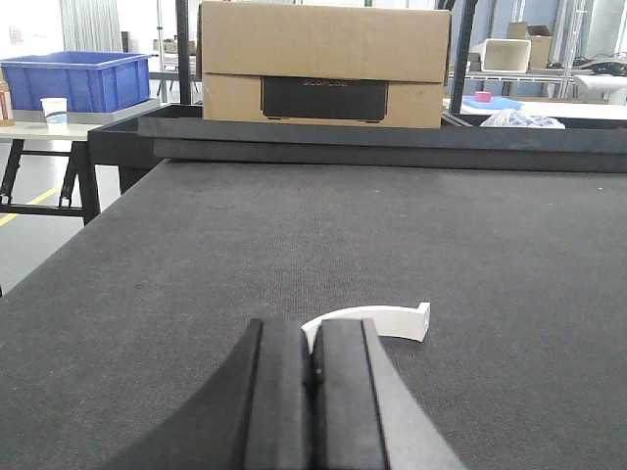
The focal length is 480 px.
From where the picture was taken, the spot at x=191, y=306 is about 17 in away.
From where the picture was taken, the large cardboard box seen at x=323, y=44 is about 35 in away.
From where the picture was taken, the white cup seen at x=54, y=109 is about 53 in away.
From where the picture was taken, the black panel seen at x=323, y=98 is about 36 in away.
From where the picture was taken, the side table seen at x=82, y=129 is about 52 in away.
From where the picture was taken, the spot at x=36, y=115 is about 55 in away.
